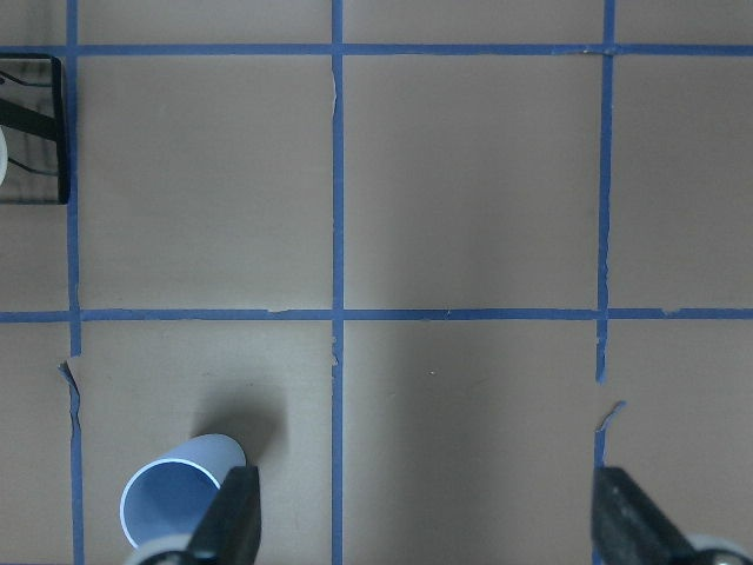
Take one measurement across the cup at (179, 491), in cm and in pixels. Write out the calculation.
Actual span ~ 11.1 cm
Endpoints: (123, 527), (242, 452)
Span in the image = sqrt((242 - 123)**2 + (527 - 452)**2) = 141 px
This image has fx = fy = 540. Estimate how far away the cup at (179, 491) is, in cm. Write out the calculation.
Distance = focal length * actual span / span in the image = 540 * 11.1 / 141 = 42.5 cm
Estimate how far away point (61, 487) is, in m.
0.506
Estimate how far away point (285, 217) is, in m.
0.496
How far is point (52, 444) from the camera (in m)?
0.504
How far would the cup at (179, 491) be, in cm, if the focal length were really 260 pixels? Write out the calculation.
Distance = focal length * actual span / span in the image = 260 * 11.1 / 141 = 20.5 cm
